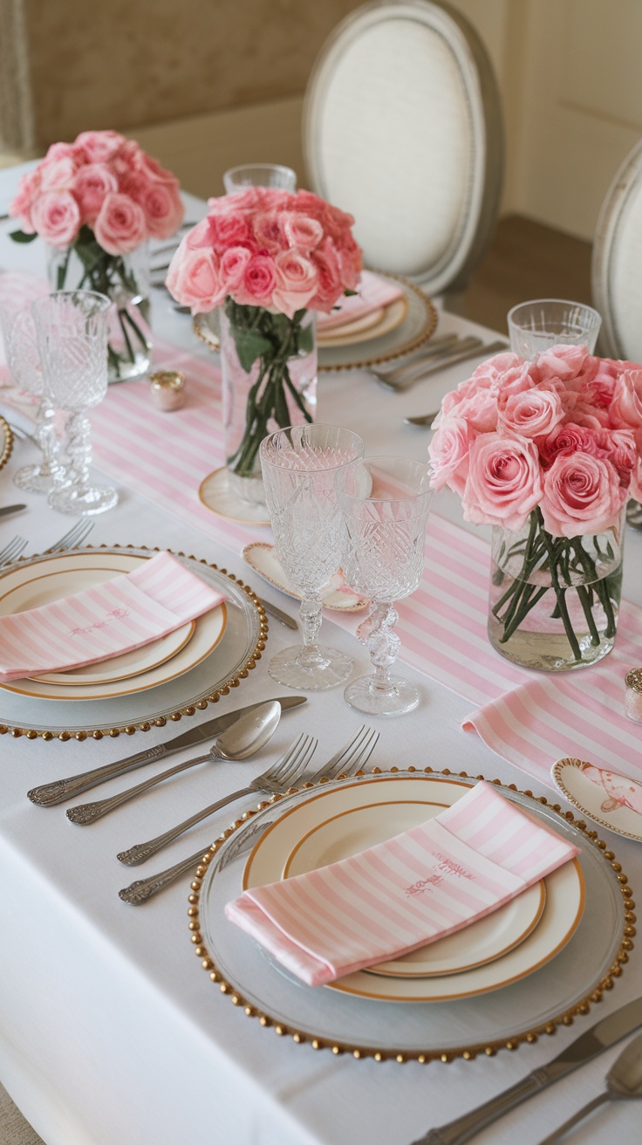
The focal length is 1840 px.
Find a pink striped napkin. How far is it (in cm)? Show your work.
Position in the image: (400, 890)
Edge pixels: (260, 942), (552, 832)
Apparent size = √((552 − 260)² + (942 − 832)²) = 312 px
Physical size ≈ 22.9 cm
Depth = focal length × physical size ÷ apparent size = 1840 × 22.9 ÷ 312 = 135.1 cm
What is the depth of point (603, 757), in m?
1.56
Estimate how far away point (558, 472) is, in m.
1.50
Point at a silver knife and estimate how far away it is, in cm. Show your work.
Position in the image: (141, 758)
Edge pixels: (33, 802), (305, 696)
Apparent size = √((305 − 33)² + (802 − 696)²) = 292 px
Physical size ≈ 23.9 cm
Depth = focal length × physical size ÷ apparent size = 1840 × 23.9 ÷ 292 = 150.6 cm
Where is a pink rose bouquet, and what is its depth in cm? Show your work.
Position in the image: (549, 483)
Edge pixels: (535, 359), (573, 661)
Apparent size = √((573 − 535)² + (661 − 359)²) = 304 px
Physical size ≈ 25.5 cm
Depth = focal length × physical size ÷ apparent size = 1840 × 25.5 ÷ 304 = 154.3 cm
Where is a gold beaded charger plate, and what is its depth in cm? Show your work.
Position in the image: (412, 1019)
Edge pixels: (195, 950), (624, 961)
Apparent size = √((624 − 195)² + (961 − 950)²) = 429 px
Physical size ≈ 30.3 cm
Depth = focal length × physical size ÷ apparent size = 1840 × 30.3 ÷ 429 = 130.0 cm
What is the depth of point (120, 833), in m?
1.45
